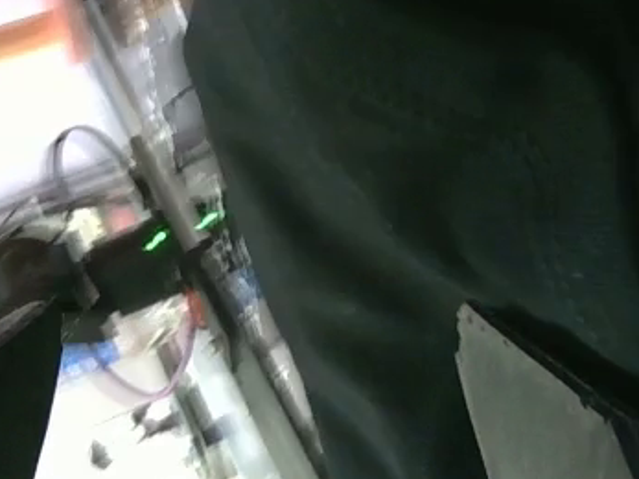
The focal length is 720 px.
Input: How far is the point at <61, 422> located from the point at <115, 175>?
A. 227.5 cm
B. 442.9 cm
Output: A.
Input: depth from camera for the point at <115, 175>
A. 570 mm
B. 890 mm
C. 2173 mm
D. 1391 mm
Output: B.
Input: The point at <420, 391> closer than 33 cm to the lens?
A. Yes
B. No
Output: A.
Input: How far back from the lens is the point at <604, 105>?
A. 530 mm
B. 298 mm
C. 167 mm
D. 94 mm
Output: D.
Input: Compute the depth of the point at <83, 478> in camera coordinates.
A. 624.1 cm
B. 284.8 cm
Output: B.
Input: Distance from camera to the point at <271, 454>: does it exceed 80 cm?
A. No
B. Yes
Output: A.
